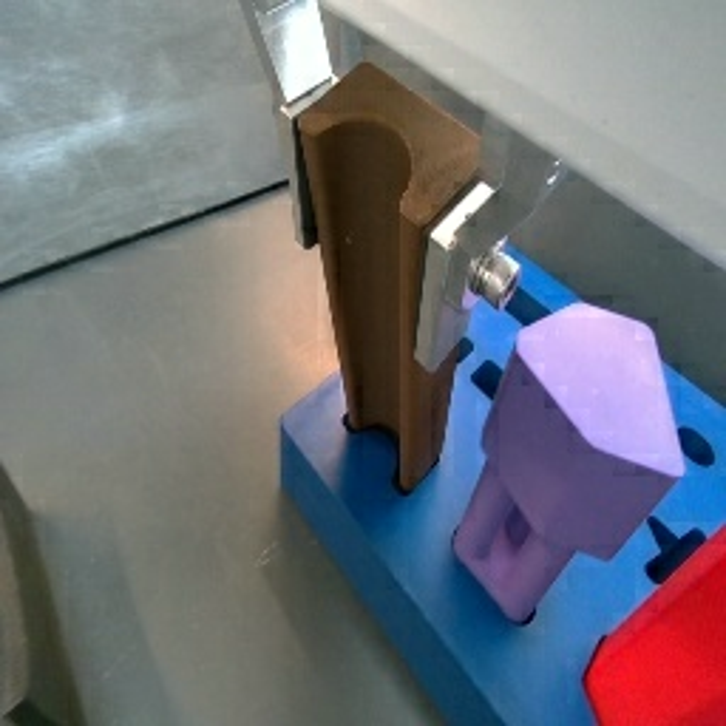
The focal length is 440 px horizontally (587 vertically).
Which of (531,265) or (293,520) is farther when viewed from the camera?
(531,265)

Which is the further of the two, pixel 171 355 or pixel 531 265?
pixel 531 265

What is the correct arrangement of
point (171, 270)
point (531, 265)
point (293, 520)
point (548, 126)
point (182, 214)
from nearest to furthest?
point (548, 126) → point (293, 520) → point (531, 265) → point (171, 270) → point (182, 214)

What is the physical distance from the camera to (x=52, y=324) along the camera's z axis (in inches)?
13.38

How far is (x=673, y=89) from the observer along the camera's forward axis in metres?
0.060

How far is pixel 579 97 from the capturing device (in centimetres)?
6.8

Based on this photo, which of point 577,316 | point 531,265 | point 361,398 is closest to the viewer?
point 577,316

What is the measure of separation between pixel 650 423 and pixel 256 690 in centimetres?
20.1

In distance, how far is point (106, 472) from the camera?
0.279 m

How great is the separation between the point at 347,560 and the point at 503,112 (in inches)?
8.15

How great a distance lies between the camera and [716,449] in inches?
10.80

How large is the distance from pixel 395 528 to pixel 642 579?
0.416 ft

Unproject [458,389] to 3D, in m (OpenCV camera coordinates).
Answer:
(0.065, 0.013, 0.278)

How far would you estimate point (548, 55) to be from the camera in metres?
0.070

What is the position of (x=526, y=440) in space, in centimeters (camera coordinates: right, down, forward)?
(6.1, 2.1, 15.8)

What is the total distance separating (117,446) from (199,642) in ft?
0.383

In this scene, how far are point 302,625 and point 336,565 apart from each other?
0.032 m

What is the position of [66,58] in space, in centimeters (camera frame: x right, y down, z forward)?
(-25.0, -19.9, 38.0)

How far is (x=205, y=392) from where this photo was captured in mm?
322

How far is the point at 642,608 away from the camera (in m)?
0.173

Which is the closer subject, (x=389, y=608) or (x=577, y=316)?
(x=577, y=316)

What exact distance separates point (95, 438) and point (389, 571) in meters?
0.209

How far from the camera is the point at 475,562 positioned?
0.211 meters
